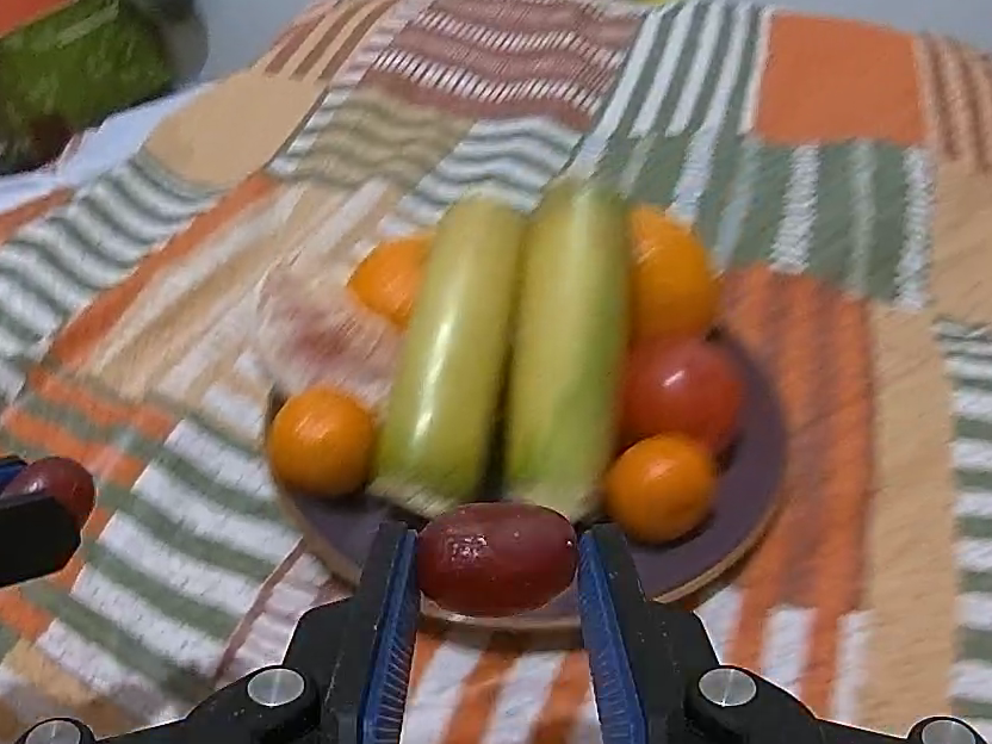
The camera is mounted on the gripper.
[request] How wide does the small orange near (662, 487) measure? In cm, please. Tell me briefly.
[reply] Something like 3.5 cm.
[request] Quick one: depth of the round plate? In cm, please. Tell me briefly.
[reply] 22.6 cm from the camera.
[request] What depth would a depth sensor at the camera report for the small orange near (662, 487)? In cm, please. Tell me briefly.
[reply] Depth: 22.0 cm.
